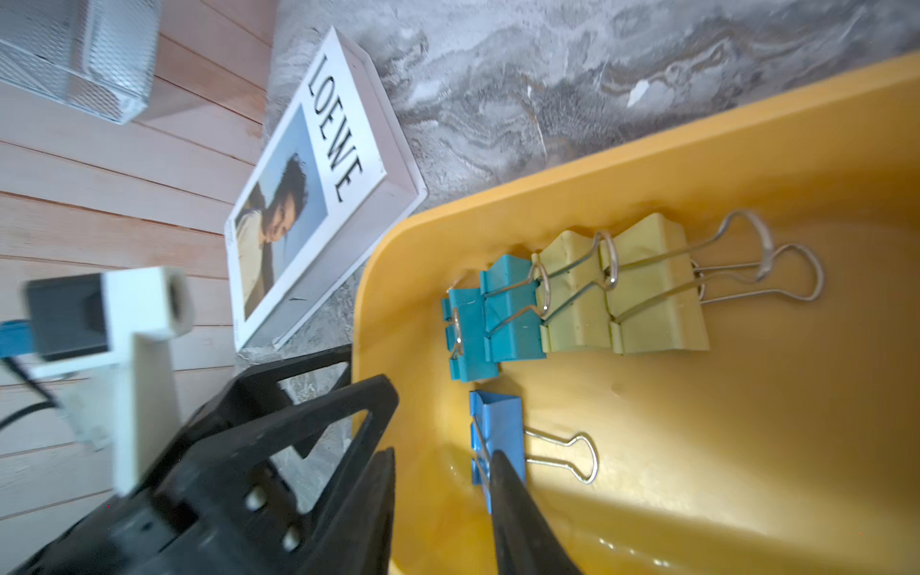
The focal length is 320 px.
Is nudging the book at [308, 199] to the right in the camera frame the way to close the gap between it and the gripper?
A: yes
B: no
A
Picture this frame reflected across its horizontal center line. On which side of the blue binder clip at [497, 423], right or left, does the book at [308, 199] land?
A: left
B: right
A
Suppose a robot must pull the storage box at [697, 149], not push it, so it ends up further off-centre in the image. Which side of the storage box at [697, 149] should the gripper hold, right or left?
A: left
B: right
B
